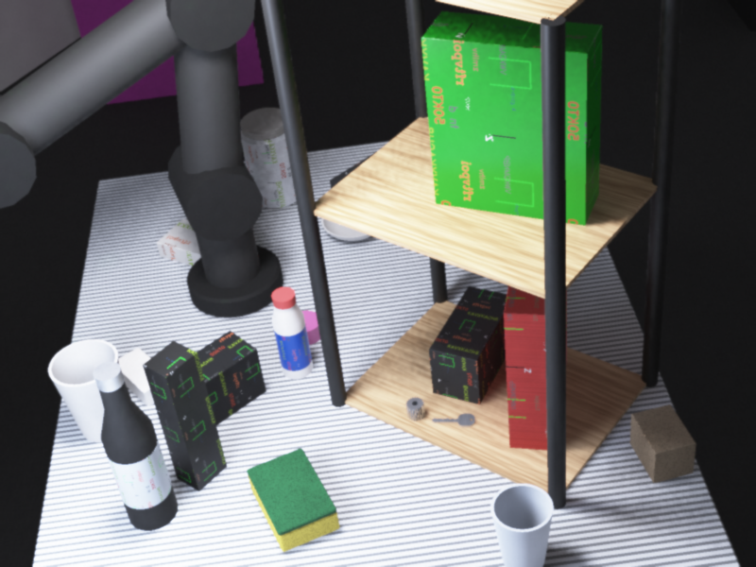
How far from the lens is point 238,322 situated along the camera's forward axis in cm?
167.6

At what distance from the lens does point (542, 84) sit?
3.335ft

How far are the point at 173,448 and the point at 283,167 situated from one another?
58.5cm

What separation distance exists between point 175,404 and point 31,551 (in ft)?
4.422

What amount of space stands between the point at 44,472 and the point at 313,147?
4.666 ft

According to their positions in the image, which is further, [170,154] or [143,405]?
[170,154]

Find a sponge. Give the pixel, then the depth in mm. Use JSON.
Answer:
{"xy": [293, 499], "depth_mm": 1358}

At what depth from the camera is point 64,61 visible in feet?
4.644

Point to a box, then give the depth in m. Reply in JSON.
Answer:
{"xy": [506, 114], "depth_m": 1.209}

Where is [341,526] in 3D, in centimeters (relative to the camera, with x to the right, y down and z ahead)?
(-4.2, 28.3, 136.5)

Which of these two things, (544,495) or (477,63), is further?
(544,495)

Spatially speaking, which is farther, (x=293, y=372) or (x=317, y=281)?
(x=293, y=372)

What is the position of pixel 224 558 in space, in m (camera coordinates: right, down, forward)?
(-0.176, 0.316, 1.346)

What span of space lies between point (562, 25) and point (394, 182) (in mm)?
418

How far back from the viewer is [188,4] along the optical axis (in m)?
1.401

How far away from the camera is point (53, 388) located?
291.0cm

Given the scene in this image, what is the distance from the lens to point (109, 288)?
5.805ft

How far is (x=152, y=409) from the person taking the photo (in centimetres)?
155.2

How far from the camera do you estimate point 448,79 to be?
1.209 metres
